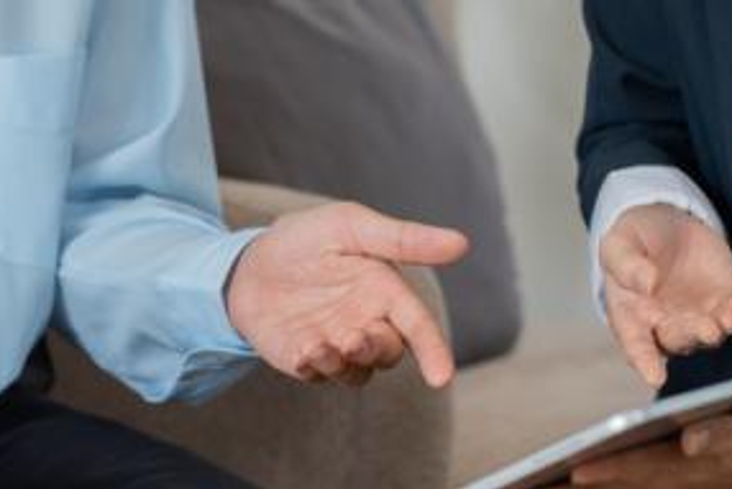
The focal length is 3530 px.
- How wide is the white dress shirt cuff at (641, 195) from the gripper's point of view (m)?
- 0.09 m
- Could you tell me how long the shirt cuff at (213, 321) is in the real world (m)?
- 0.11 m
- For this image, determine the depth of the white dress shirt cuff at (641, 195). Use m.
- 2.38 m
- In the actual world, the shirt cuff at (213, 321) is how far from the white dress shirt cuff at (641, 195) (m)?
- 0.30 m
